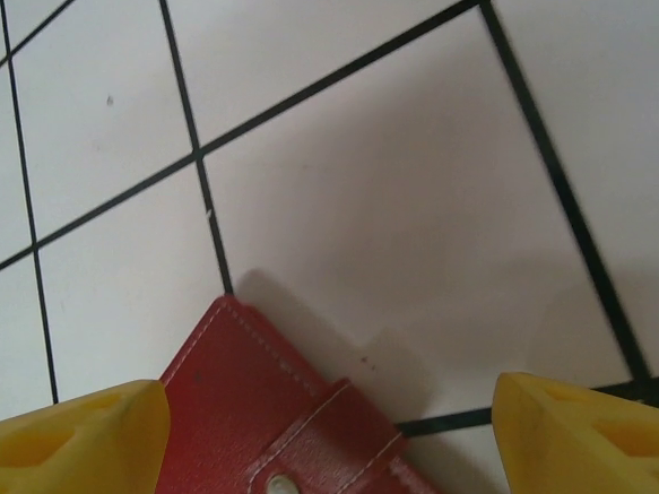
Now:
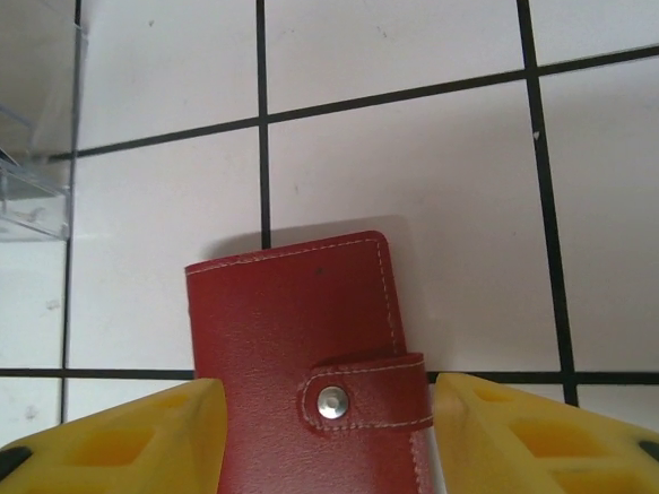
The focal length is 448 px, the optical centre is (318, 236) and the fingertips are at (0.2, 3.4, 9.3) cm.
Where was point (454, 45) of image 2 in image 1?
[144, 144]
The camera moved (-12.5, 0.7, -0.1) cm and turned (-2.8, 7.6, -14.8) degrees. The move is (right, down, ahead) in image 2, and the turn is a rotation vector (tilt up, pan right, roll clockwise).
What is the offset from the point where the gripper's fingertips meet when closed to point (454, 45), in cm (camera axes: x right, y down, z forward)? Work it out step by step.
Same point in image 1: (144, 144)
Lens distortion: small
With the camera's turn undone = (144, 144) rotated by (2.8, -7.6, 14.8) degrees = (104, 62)
Parallax in x = 104 - 454 = -350 px
Pixels from centre = 104 - 318 = -214 px
Depth = (focal length * move right - pixels from centre * move ahead) / parallax = (448 * (-12.5) - (-214) * (-0.1)) / (-350) = (-5600 - 21.4) / (-350) = -5621.4 / (-350) = 16.1 cm
Right of the camera = (x - centre x) * depth / focal length = (454 - 318) * 16.1 / 448 = 4.9 cm
Down from the camera = (y - centre y) * depth / focal length = (45 - 236) * 16.1 / 448 = -6.9 cm
From the fingertips = (right, down, depth) - fingertips = (4.9, -6.9, 16.1) - (0.2, 3.4, 9.3) = (4.7, -10.3, 6.8) cm
Between the fingers? no
